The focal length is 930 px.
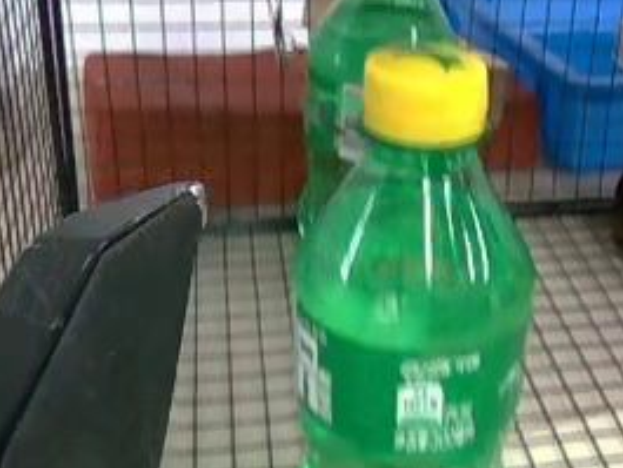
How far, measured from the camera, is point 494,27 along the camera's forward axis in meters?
0.534

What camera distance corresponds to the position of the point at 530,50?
1.636 feet

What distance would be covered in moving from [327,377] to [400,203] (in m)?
0.048

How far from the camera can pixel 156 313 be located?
89mm

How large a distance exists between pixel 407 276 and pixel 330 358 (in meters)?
0.029

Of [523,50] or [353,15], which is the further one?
[523,50]

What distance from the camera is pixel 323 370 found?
232 mm

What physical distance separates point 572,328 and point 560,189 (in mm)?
111

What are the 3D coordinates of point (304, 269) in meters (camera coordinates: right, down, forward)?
(-0.001, 0.008, 0.235)

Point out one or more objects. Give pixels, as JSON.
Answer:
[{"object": "blue crate", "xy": [555, 38]}]

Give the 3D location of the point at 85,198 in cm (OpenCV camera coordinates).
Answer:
(-10.8, -1.8, 46.7)

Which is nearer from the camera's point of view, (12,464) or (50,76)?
(12,464)

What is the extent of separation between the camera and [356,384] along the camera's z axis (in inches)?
8.93

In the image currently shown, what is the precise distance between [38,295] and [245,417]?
27.6 centimetres

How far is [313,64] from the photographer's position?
363 millimetres

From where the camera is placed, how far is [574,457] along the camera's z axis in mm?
325

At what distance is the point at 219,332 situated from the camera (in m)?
0.386
